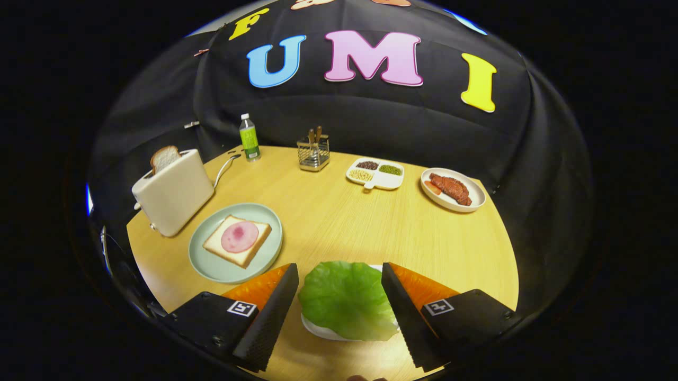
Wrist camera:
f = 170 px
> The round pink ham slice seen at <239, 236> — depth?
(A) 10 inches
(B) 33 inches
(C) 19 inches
A
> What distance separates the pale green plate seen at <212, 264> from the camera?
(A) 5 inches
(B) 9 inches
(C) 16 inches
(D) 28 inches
B
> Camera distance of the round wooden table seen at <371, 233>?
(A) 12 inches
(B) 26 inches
A
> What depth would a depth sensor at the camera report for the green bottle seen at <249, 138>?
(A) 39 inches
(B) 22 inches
B
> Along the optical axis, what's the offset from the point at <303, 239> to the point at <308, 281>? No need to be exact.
-4 inches
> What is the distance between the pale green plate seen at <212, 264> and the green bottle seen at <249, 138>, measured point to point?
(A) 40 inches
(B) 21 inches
B
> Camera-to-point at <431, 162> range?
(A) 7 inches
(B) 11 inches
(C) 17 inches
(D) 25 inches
D
